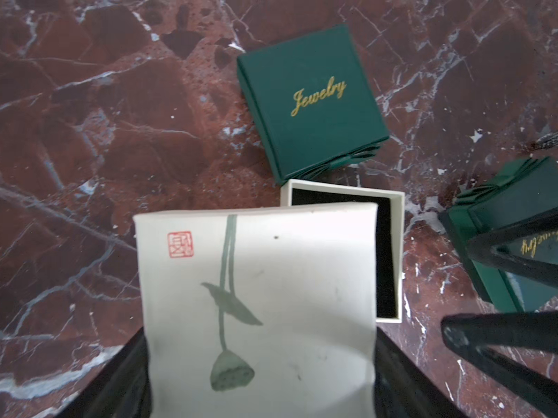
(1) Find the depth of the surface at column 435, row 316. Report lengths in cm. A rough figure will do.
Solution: 21 centimetres.
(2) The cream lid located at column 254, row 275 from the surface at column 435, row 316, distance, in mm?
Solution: 196 millimetres.
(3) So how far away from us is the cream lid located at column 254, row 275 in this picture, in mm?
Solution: 83 millimetres.
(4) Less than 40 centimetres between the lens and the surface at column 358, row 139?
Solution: Yes.
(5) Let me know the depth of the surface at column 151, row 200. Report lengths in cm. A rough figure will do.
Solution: 17 centimetres.
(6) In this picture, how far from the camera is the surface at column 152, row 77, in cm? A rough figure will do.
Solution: 18 centimetres.
